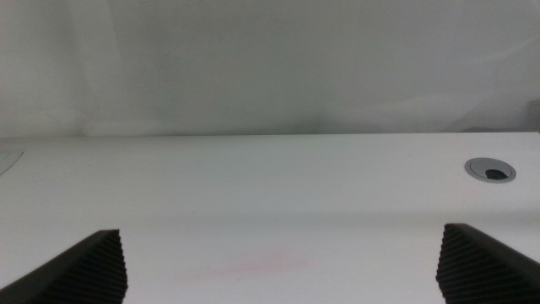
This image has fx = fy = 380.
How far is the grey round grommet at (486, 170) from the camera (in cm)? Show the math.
Physical size ≈ 5.7 cm
Edges: (467, 170), (515, 170)
Size in the image = 515 − 467 = 48 px
Depth = focal length × physical size / size in the image = 380 × 5.7 / 48 = 45.1 cm
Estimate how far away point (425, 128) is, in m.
0.604
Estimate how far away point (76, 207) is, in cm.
46.5
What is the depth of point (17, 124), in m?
0.628
